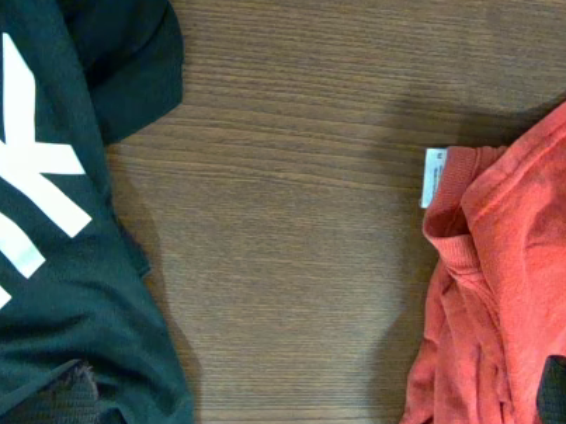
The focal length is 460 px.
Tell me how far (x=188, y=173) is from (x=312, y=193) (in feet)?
0.22

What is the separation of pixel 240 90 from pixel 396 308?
0.15 metres

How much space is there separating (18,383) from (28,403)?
0.689 ft

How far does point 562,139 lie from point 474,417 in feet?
0.51

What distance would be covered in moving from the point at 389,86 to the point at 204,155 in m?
0.11

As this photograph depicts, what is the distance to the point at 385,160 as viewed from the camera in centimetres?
25.1

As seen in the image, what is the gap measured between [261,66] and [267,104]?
0.02 metres

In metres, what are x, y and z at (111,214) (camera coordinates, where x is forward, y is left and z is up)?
(0.247, 0.089, -0.001)

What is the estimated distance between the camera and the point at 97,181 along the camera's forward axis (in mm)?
242

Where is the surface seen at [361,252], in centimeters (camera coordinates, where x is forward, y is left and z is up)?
(26.2, -4.6, -2.3)

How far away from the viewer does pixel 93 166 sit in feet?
0.78

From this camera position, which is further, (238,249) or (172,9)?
(238,249)

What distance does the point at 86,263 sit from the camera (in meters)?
0.25

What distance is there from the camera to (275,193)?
25.6cm

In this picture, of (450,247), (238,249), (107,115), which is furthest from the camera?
(238,249)

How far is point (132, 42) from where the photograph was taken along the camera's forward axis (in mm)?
230

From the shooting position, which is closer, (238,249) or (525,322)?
(525,322)

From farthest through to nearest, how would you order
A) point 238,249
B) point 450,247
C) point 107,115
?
point 238,249
point 107,115
point 450,247

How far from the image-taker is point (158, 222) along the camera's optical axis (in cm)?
26.0

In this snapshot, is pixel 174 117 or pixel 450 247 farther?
pixel 174 117

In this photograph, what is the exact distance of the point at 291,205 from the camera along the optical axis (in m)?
0.26

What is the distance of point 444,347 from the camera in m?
0.25

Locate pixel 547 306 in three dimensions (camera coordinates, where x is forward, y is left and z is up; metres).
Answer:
(0.224, -0.137, -0.049)
